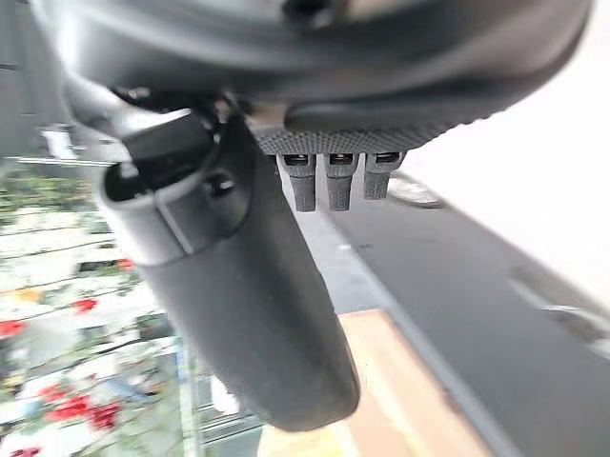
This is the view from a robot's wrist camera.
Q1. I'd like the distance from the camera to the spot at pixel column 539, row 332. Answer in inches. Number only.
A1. 17.0

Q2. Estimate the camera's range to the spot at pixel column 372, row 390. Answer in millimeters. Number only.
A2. 336

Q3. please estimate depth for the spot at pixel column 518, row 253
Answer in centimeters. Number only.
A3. 58.8

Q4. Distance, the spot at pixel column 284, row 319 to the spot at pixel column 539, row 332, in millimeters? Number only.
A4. 534

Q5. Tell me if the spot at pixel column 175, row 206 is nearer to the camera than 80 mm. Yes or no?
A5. Yes.

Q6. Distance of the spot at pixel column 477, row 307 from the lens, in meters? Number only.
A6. 0.460

